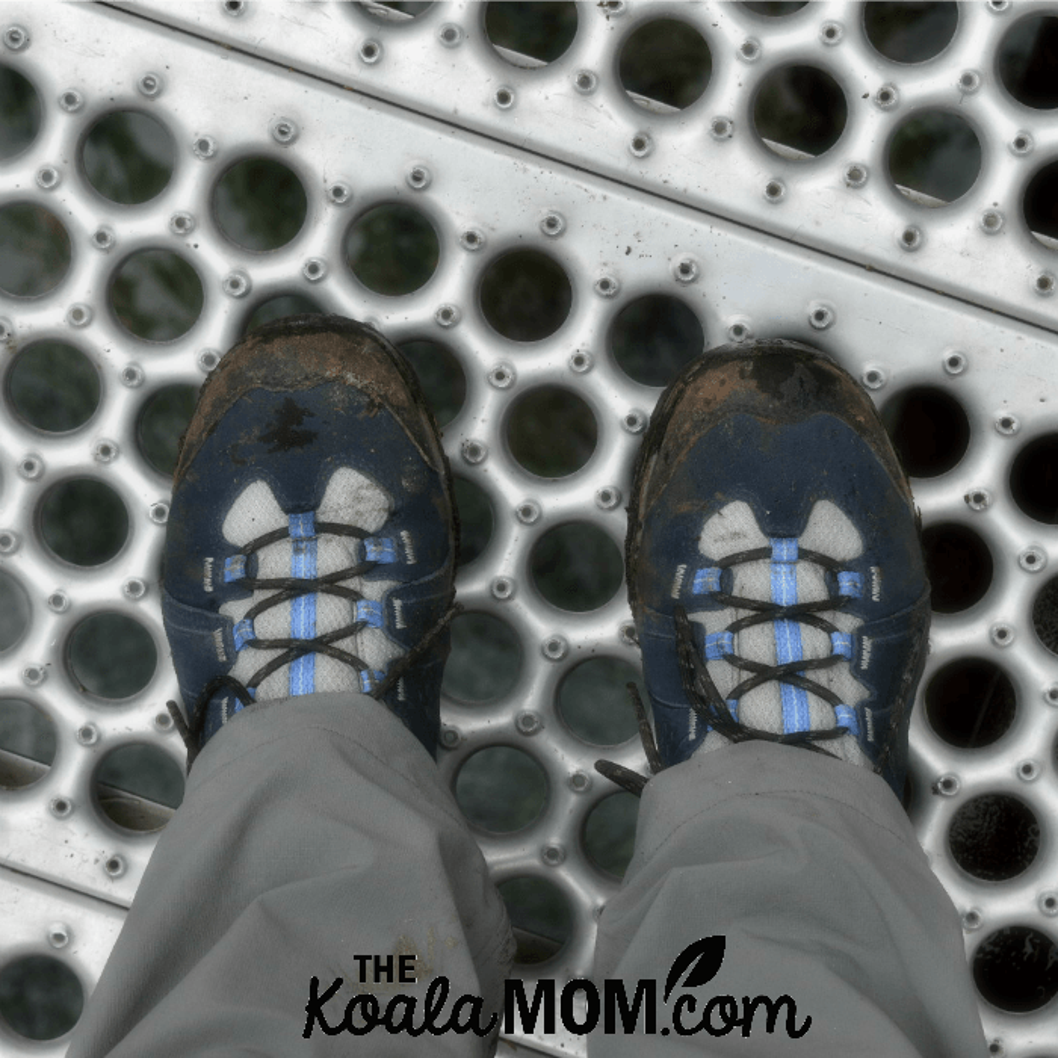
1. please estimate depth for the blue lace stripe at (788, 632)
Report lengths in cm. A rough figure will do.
Looks like 62 centimetres.
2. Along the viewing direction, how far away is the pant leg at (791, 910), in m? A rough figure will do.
I'd estimate 0.52 metres.
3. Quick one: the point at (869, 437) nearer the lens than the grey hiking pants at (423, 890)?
no
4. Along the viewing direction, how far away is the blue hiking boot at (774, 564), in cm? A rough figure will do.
I'd estimate 63 centimetres.
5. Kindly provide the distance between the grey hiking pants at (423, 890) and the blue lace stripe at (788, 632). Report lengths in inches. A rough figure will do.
Looks like 7 inches.
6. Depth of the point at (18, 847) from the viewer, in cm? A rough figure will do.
Close to 68 centimetres.
